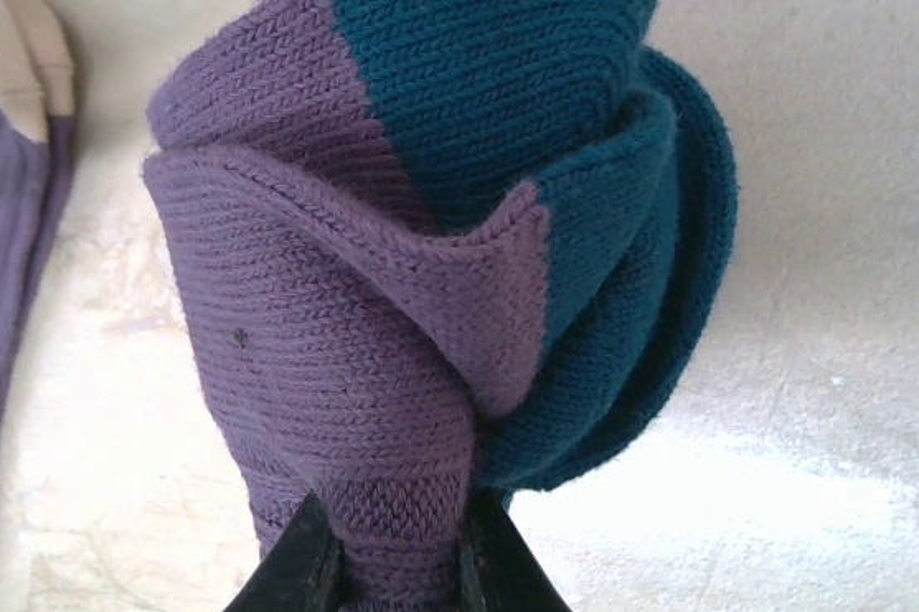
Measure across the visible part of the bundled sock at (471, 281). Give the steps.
True size ≈ 7.8 cm
Edge pixels: (202, 385), (732, 182)
Size in the image = sqrt((732 - 202)^2 + (385 - 182)^2) = 568 px
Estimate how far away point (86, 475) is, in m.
0.25
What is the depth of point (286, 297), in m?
0.07
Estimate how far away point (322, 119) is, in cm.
6.8
